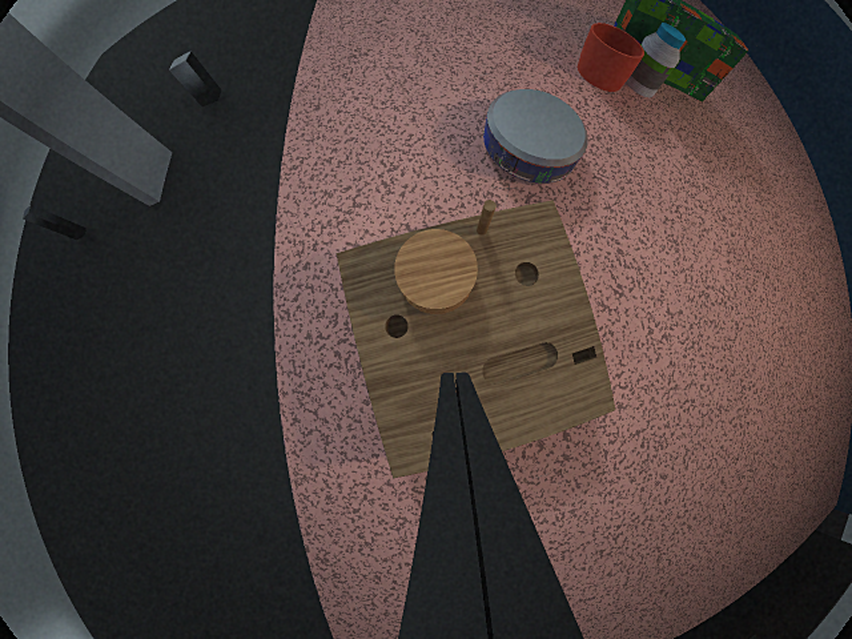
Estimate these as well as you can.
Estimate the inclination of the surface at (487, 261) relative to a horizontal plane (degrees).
0°
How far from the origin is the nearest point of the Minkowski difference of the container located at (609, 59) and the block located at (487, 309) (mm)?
205 mm
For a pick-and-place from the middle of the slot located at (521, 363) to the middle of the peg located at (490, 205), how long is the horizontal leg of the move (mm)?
81 mm
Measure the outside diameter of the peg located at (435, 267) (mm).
43 mm
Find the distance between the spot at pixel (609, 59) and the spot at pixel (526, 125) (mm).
148 mm
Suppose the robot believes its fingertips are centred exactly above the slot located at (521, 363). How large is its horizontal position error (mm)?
41 mm
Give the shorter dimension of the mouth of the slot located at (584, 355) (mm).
7 mm
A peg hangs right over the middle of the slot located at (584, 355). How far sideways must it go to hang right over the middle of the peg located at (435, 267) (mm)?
99 mm
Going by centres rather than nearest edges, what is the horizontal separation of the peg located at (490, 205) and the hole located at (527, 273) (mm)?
37 mm
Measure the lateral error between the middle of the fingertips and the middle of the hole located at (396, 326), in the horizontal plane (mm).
39 mm
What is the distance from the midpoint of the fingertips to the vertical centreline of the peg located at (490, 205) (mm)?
84 mm
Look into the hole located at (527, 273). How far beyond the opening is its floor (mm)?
7 mm
